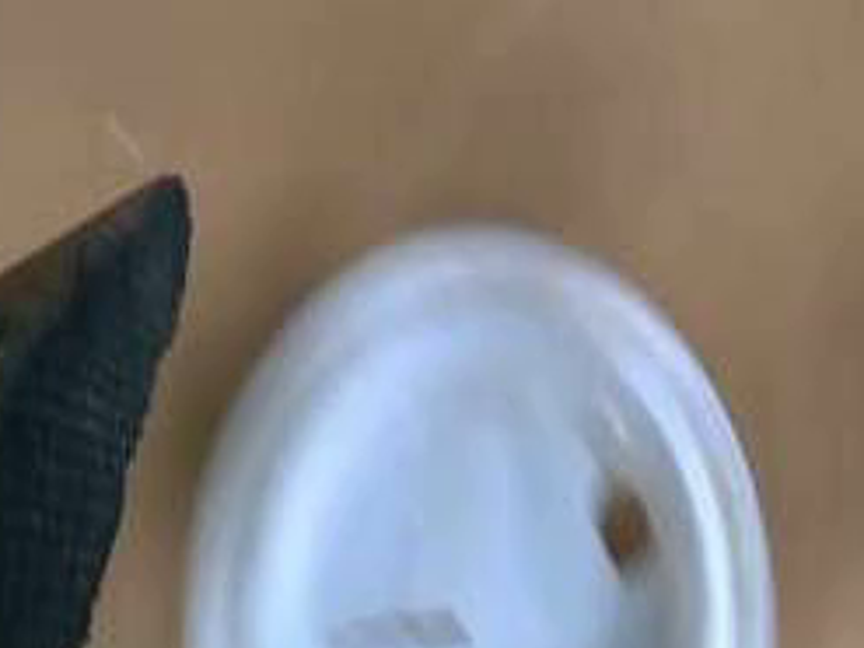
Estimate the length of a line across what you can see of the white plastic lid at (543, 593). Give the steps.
Real span ~ 10.5 cm
Edges: (187, 593), (771, 593)
Apparent span = 771 - 187 = 584 px
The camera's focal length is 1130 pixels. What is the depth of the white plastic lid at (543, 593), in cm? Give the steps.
Distance from the camera = focal length * real span / apparent span = 1130 * 10.5 / 584 = 20.3 cm
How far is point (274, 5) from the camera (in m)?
0.234
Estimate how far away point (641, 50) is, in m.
0.236
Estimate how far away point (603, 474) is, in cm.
20.9
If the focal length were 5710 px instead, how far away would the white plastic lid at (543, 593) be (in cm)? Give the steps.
Distance from the camera = focal length * real span / apparent span = 5710 * 10.5 / 584 = 102.7 cm
